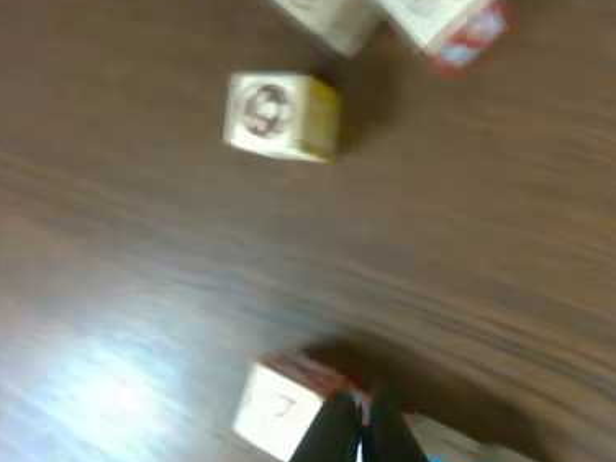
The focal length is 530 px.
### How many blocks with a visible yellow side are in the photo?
Just one

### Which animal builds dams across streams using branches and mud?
The beaver builds dams from branches and mud.

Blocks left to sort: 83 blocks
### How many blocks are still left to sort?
83 blocks

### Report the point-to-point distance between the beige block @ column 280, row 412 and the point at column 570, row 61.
17.1 cm

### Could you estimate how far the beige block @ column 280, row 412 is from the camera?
20.6 cm

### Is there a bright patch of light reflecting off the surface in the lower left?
Yes, a bright glare shows in the lower left.

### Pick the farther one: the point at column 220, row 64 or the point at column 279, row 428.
the point at column 220, row 64

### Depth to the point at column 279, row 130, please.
20.8 cm

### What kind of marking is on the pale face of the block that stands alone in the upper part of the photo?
It has a dark, roundish printed design on it.

